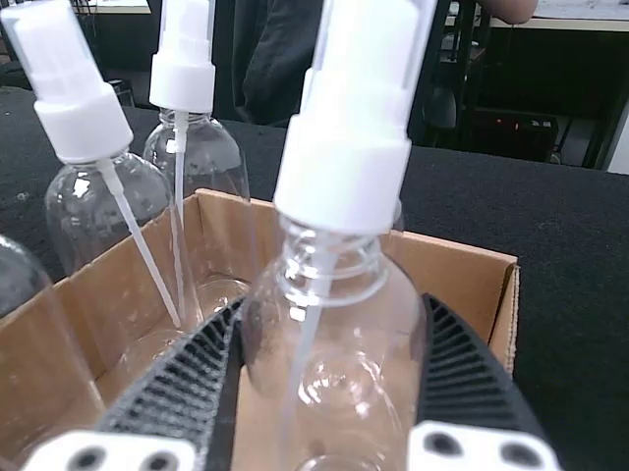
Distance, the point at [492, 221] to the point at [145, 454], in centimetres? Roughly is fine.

24 centimetres.

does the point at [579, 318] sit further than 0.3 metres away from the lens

No.

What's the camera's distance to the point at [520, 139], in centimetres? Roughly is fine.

153 centimetres.

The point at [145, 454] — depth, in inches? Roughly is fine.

3 inches.

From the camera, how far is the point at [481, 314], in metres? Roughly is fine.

0.18 metres.

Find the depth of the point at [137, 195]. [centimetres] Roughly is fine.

14 centimetres.

